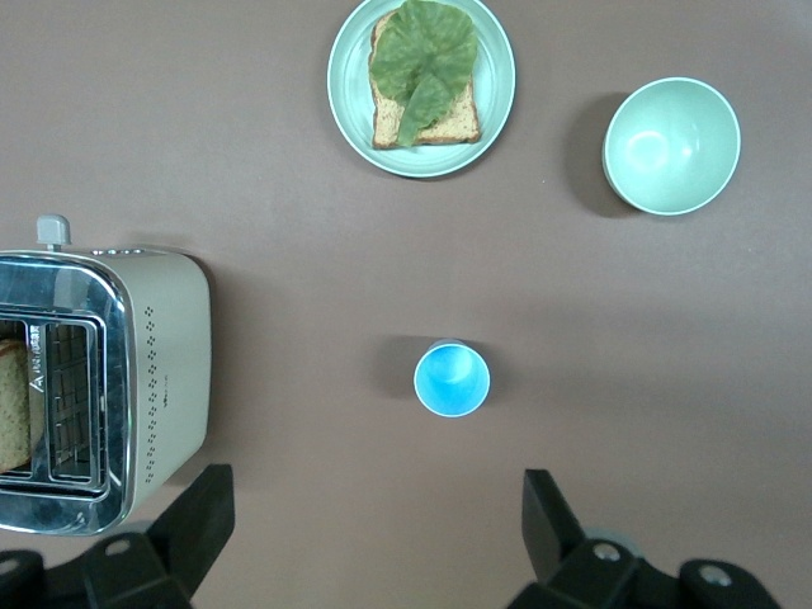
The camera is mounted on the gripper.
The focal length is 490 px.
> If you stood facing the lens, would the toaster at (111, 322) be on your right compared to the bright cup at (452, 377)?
Yes.
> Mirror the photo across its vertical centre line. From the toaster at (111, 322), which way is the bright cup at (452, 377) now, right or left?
Left.
